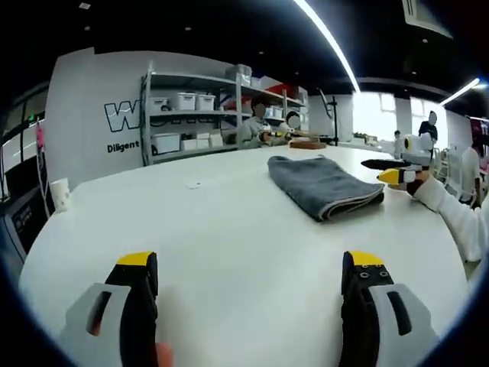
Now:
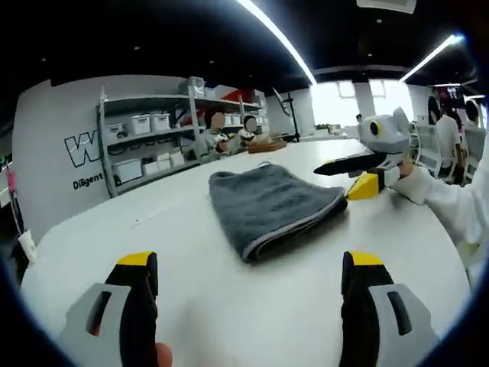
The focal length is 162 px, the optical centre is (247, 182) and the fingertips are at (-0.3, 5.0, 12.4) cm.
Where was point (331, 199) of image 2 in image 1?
[375, 189]
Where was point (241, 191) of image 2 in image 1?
[302, 173]
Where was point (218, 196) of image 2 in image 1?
[280, 174]
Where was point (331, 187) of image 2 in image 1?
[374, 183]
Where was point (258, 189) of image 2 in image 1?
[316, 174]
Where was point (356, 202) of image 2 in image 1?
[388, 200]
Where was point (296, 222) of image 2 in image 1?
[355, 197]
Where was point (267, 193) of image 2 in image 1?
[325, 178]
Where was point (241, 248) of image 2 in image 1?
[315, 210]
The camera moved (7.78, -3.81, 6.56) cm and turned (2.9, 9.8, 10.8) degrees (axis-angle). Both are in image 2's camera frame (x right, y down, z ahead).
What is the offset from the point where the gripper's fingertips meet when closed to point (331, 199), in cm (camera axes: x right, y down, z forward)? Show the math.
Match in image 1: (375, 189)
Lens distortion: too large to triangulate
Depth ~ 20.1 cm
Right of the camera ~ 11.6 cm
Down from the camera ~ 2.2 cm
From the fingertips = (right, down, depth) - fingertips = (11.6, 2.2, 20.1) - (-0.3, 5.0, 12.4) = (11.9, -2.8, 7.7) cm
Is that point where the fingertips would close? no
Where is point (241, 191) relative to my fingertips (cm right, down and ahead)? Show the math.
Match in image 1: (302, 173)
Lens distortion: too large to triangulate
Depth ~ 33.9 cm
Right of the camera = (x - centre x) * depth / focal length = (241 - 247) * 33.9 / 162 = -1.3 cm
Down from the camera = (y - centre y) * depth / focal length = (191 - 182) * 33.9 / 162 = 1.9 cm
From the fingertips = (right, down, depth) - fingertips = (-1.3, 1.9, 33.9) - (-0.3, 5.0, 12.4) = (-1.0, -3.1, 21.5) cm
Is that point where the fingertips would close? no
